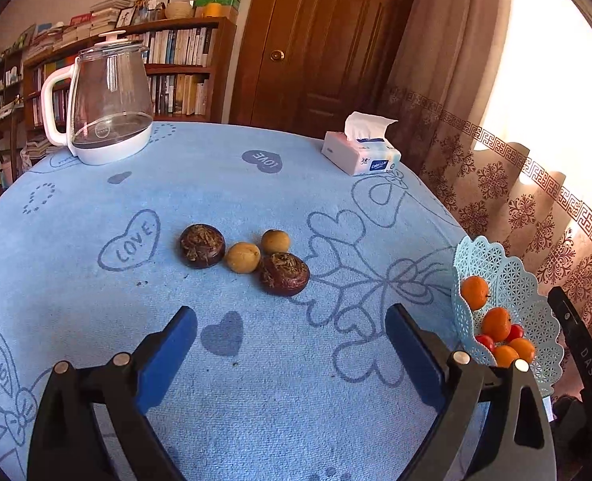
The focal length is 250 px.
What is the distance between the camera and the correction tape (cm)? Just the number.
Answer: not found
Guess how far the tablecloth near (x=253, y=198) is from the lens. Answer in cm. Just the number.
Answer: 28.1
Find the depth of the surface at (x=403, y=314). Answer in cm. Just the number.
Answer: 9.5
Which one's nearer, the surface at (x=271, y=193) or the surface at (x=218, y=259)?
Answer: surface at (x=218, y=259)
